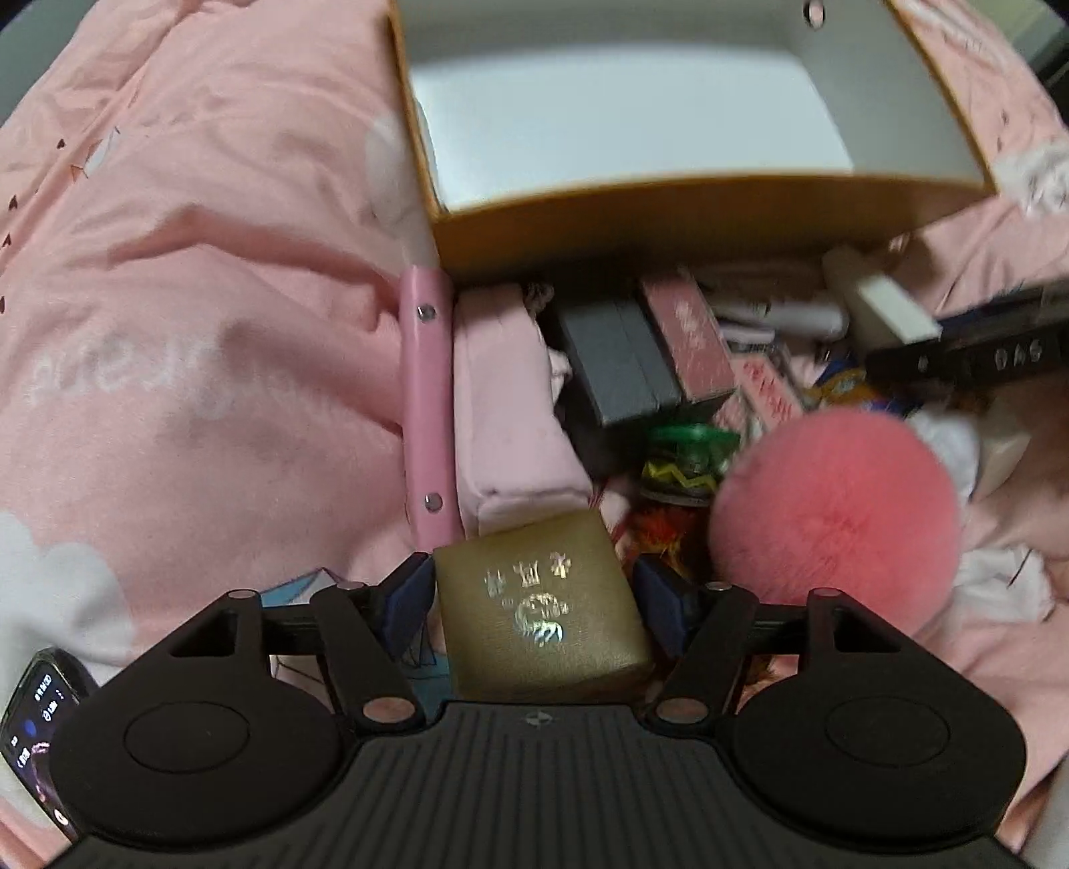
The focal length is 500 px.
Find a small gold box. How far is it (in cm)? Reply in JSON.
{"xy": [541, 609], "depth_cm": 12.2}
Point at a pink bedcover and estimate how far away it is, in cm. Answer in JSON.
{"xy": [200, 281], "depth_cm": 14.3}
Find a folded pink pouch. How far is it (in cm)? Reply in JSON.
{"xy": [514, 415], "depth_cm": 16.2}
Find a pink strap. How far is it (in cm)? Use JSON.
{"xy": [427, 400], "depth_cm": 17.5}
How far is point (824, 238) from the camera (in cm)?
22.6
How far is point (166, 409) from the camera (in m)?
0.127
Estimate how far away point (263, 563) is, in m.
0.147
